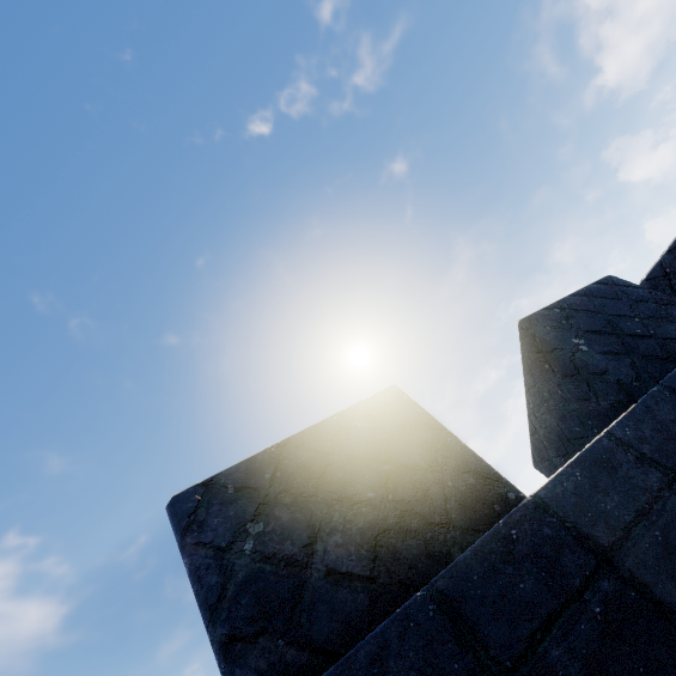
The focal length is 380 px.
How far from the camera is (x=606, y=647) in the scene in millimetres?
1025

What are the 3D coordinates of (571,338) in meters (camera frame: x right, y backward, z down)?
(1.63, -2.65, 0.00)

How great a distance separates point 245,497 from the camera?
170 cm

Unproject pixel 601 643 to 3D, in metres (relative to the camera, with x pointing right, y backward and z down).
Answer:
(0.72, -1.03, 0.84)

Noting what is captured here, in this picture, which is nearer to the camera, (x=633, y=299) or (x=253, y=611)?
(x=253, y=611)

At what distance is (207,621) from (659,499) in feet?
5.51

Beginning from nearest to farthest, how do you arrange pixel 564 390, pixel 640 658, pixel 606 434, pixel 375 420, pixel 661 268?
pixel 640 658 → pixel 606 434 → pixel 375 420 → pixel 564 390 → pixel 661 268

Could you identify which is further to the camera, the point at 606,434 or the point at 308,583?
the point at 606,434

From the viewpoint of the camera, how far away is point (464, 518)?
161cm

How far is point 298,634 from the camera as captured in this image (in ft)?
4.24

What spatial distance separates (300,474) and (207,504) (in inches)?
16.6

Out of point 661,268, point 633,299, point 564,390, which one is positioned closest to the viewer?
point 564,390

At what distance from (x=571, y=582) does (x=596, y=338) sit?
199 cm

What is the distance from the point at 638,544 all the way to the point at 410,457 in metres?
0.89

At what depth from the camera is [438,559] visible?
4.85 ft

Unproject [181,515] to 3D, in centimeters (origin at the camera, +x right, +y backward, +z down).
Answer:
(-67, -164, 76)

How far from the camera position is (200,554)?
4.95ft

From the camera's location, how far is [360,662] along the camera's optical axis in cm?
101

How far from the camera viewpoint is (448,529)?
1.57 m

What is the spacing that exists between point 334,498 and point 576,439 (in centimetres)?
206

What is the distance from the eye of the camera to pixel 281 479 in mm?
1774

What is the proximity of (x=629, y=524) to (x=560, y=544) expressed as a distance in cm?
28

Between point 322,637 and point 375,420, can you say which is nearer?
point 322,637
